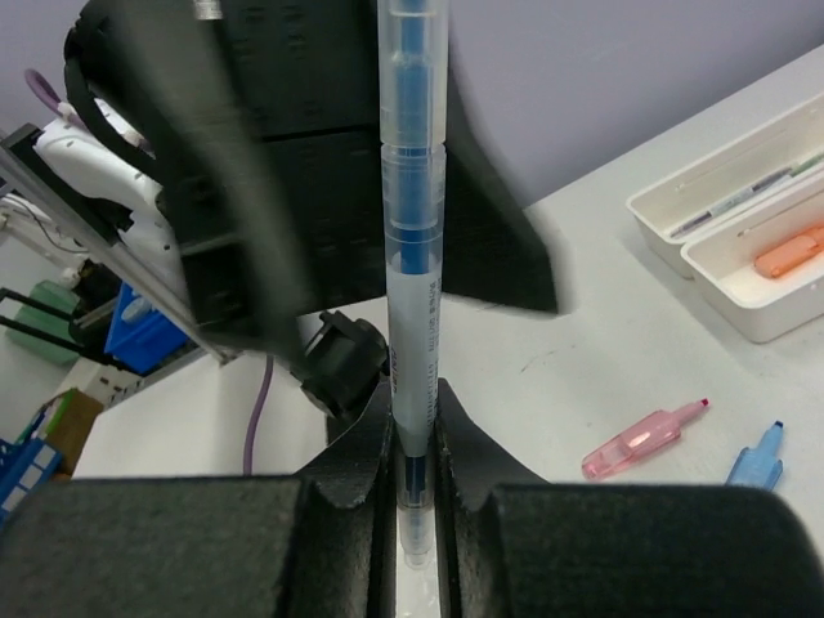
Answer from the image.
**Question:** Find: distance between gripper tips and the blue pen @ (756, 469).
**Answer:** around 328 mm

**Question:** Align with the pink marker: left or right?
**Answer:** right

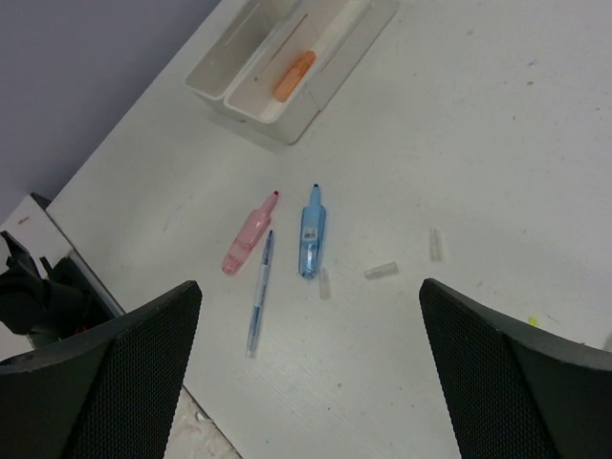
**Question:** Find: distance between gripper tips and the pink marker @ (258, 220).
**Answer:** around 308 mm

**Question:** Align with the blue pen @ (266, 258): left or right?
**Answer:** left

